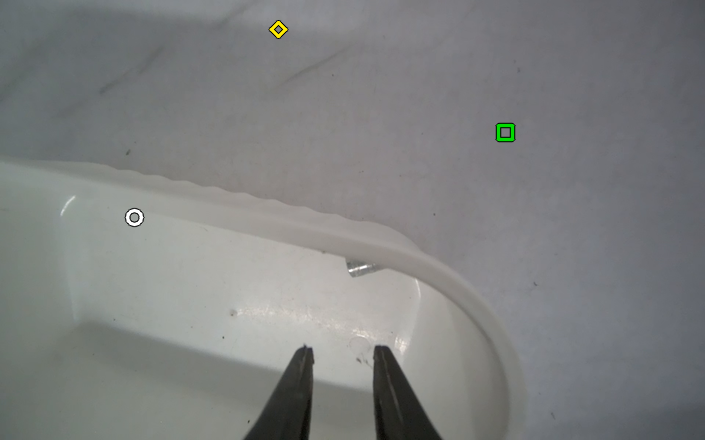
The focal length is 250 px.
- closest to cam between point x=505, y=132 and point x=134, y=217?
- point x=505, y=132
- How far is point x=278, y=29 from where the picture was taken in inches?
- 4.4 inches
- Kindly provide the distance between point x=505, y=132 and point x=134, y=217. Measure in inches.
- 7.9 inches
